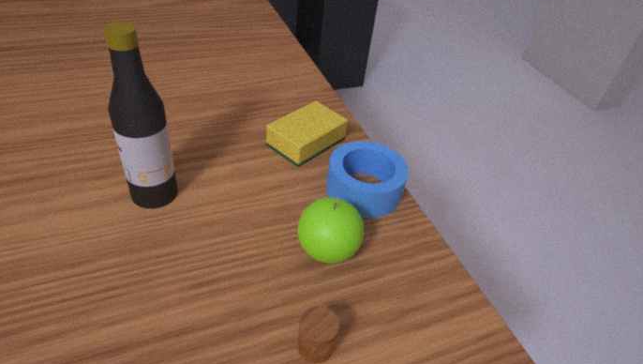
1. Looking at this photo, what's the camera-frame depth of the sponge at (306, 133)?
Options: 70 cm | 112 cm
70 cm
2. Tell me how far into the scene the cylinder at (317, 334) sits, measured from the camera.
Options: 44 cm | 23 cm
44 cm
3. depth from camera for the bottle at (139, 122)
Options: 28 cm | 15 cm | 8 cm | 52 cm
52 cm
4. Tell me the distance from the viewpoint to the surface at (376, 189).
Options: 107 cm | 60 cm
60 cm
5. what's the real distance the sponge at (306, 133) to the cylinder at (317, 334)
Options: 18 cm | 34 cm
34 cm
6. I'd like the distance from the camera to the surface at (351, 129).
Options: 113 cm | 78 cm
78 cm
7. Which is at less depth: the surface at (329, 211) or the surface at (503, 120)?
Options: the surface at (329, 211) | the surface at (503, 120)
the surface at (329, 211)
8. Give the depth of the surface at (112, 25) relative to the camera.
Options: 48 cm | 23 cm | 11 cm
48 cm
